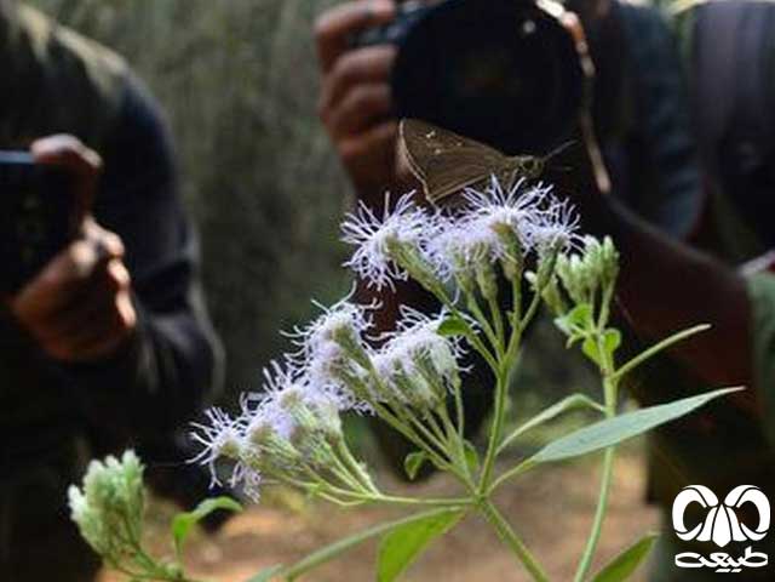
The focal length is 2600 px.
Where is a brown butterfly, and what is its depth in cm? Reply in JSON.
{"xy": [460, 160], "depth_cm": 33.1}
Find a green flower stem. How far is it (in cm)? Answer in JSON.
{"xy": [504, 392], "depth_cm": 32.6}
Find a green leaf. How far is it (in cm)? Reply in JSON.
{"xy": [623, 427], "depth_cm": 31.9}
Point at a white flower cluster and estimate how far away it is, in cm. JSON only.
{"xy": [389, 359], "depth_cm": 32.4}
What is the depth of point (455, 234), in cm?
32.3
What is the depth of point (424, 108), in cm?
42.2
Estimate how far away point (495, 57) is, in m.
0.421
